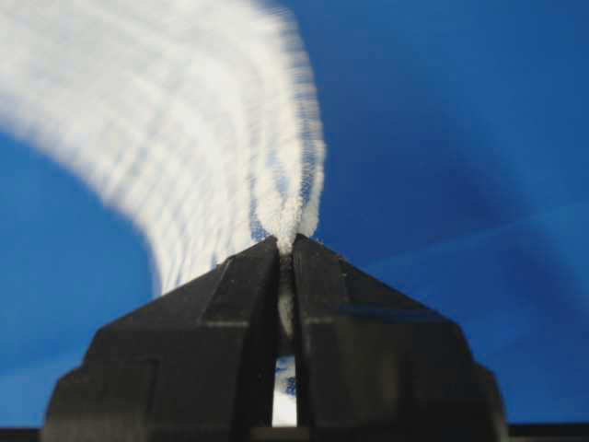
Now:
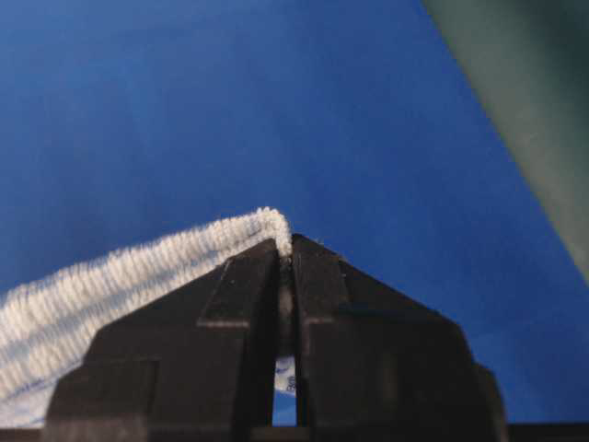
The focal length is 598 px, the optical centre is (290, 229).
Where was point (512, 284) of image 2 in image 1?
out of view
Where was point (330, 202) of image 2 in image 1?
[547, 34]
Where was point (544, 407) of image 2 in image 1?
out of view
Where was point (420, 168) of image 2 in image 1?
out of view
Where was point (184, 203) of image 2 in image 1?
[395, 44]
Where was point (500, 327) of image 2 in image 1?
out of view
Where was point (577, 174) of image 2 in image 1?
out of view
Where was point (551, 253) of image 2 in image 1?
out of view
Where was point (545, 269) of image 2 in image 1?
out of view
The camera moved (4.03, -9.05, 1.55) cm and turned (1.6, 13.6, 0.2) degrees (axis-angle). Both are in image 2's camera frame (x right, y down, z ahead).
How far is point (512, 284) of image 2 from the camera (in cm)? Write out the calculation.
Same point in image 1: out of view, so can't triangulate
Depth: about 35.6 cm
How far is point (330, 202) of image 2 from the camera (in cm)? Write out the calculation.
Same point in image 1: (547, 34)
Lens distortion: small
Without the rotation = (547, 34) rotated by (-1.6, -13.6, -0.2) degrees = (390, 64)
Parallax in y = 64 - 202 = -138 px
Pixels from centre = 64 - 229 = -165 px
Depth = (focal length * move down - pixels from centre * move ahead) / parallax = (598 * (-9.05) - (-165) * 1.55) / (-138) = (-5411.9 - (-255.75)) / (-138) = -5156.15 / (-138) = 37.4 cm
